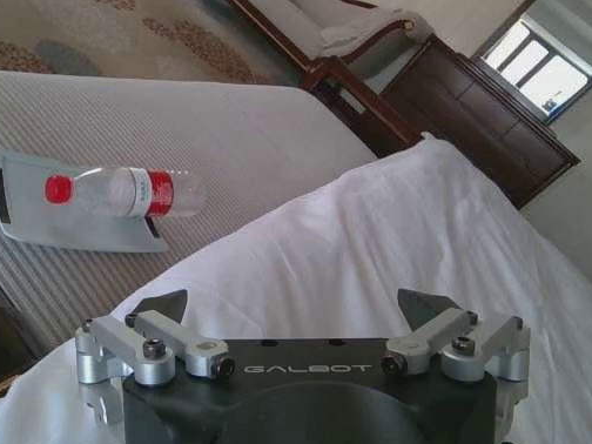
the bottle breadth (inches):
2.4
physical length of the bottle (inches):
8.3
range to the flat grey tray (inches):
19.3
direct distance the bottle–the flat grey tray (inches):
4.1
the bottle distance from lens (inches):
21.9
